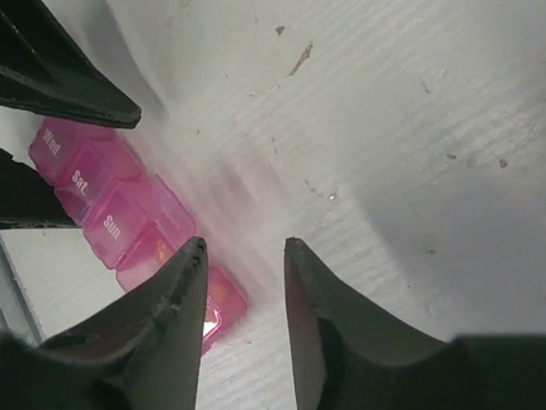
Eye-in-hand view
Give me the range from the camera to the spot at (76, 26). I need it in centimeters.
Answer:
26 centimeters from the camera.
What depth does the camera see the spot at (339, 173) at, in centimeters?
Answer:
Estimated at 20 centimeters.
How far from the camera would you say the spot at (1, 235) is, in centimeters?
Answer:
Roughly 32 centimeters from the viewpoint.
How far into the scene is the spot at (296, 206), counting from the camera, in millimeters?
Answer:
209 millimeters, roughly.
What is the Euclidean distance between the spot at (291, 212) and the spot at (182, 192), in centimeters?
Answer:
6 centimeters
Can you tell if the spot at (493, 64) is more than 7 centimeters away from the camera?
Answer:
Yep
